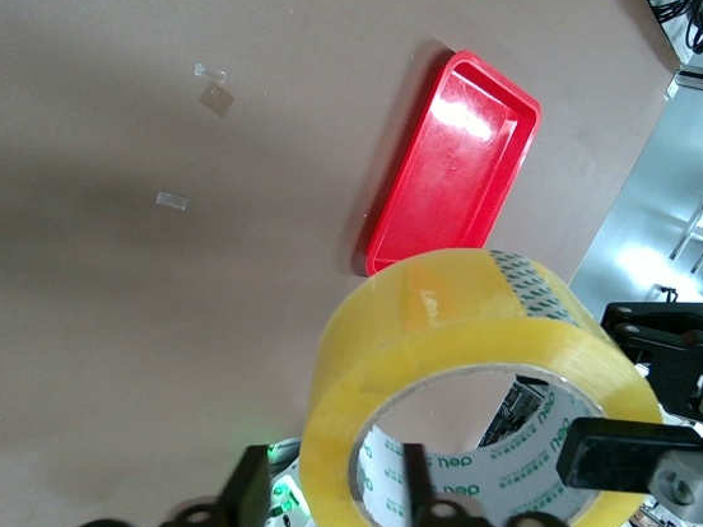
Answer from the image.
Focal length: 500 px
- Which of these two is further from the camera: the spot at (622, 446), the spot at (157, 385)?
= spot at (157, 385)
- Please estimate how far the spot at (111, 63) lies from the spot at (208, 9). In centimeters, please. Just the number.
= 10.1
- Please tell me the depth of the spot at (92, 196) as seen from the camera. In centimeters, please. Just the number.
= 47.3
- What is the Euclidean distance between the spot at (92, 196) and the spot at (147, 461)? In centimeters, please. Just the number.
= 37.7
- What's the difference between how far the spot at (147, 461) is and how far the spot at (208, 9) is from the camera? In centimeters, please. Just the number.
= 19.1
